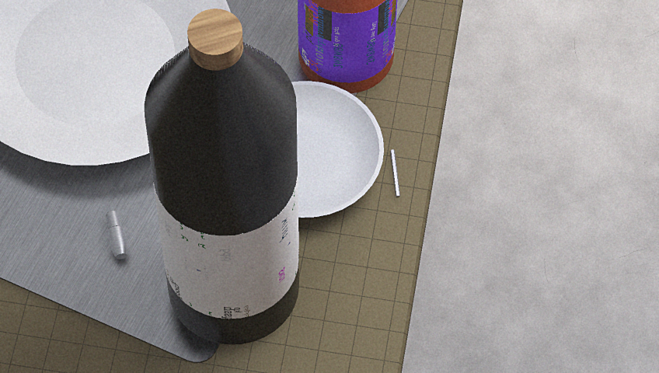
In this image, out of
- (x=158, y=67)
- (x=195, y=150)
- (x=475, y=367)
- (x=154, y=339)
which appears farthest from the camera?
(x=475, y=367)

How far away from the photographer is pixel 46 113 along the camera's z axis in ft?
4.938

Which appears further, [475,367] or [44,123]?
[475,367]

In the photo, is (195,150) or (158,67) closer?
(195,150)

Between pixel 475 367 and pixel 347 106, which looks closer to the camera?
pixel 347 106

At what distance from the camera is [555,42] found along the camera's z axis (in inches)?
92.84

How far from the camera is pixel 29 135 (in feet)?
4.863

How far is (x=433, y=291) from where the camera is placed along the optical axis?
7.253 ft

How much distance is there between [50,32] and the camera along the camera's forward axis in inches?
60.54

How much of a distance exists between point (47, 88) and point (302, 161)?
189 millimetres

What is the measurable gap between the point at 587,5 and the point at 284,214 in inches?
44.99

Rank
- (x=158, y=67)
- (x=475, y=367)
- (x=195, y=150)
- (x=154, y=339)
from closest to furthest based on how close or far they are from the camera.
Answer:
(x=195, y=150) < (x=154, y=339) < (x=158, y=67) < (x=475, y=367)

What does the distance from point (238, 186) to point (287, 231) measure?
0.324ft

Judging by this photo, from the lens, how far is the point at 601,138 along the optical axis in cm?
229.9

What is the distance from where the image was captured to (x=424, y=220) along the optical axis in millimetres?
1475

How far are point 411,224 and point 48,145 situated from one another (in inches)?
10.02

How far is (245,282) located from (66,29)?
291mm

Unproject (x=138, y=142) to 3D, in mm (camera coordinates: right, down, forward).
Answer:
(-131, -30, 1478)

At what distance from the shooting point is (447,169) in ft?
7.481

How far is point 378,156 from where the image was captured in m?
1.472

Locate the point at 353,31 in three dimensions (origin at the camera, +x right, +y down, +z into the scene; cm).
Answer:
(1.6, -10.4, 144.9)

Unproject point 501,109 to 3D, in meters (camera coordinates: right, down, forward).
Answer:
(0.185, -0.082, 2.316)

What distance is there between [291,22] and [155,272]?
22.0 cm
